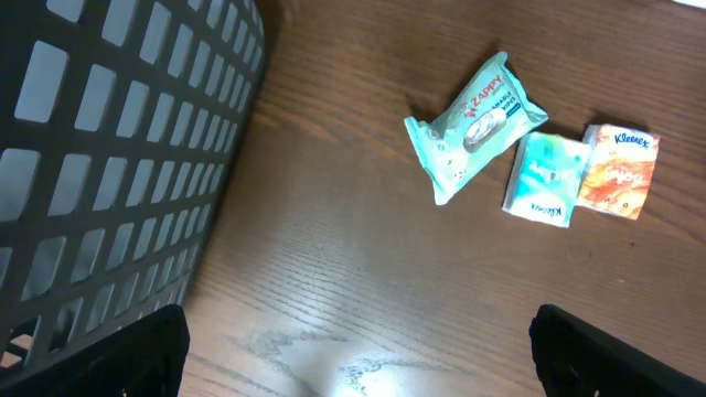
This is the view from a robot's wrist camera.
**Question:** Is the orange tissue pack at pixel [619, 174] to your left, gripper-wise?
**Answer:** no

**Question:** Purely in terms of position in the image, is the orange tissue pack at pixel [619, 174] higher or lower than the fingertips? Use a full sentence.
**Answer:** In the image, the orange tissue pack at pixel [619, 174] appears higher than the fingertips.

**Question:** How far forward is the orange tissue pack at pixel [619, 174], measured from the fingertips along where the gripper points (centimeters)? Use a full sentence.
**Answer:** Measured along the approach axis, the fingertips are short of the orange tissue pack at pixel [619, 174] by 20.6 centimeters.

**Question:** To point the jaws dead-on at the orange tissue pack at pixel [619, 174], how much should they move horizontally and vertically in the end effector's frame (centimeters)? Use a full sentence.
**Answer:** To line the gripper up with the orange tissue pack at pixel [619, 174] in its own frame, it should move 22.1 centimeters to the right and 4.0 centimeters down.

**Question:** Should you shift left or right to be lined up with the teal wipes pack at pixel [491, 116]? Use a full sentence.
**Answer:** Relative to the gripper, the teal wipes pack at pixel [491, 116] is on the right.

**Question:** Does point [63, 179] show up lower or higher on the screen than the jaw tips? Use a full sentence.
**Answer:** In the image, point [63, 179] appears higher than the jaw tips.

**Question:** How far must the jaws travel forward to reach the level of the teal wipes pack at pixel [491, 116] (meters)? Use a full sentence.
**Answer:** Ignoring sideways offset, the teal wipes pack at pixel [491, 116] is ahead of the fingertips along the gripper's pointing direction by 0.226 meters.

